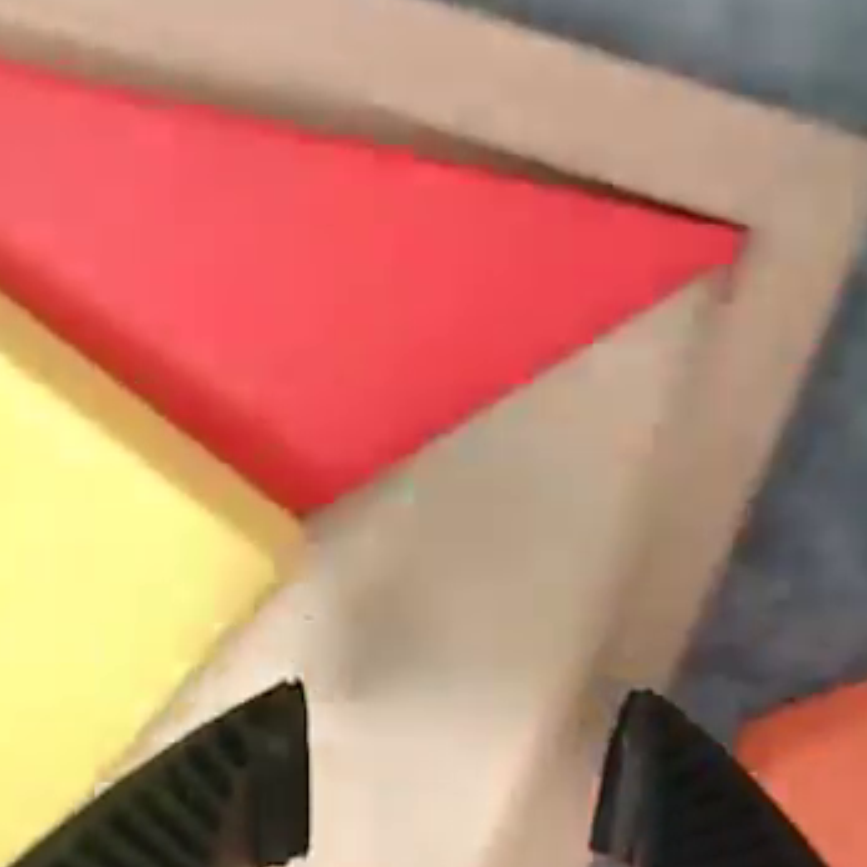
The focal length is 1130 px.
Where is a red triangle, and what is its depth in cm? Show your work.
Pixel: (315, 300)
Opposite edges: (158, 407), (225, 113)
Apparent size = sqrt((225 - 158)^2 + (407 - 113)^2) = 302 px
True size ≈ 3.0 cm
Distance from the camera = focal length * true size / apparent size = 1130 * 3.0 / 302 = 11.2 cm
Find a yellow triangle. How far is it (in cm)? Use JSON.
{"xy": [33, 549], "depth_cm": 11.6}
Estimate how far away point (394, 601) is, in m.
0.130
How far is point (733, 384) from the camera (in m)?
0.114
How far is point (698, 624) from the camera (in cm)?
13.5
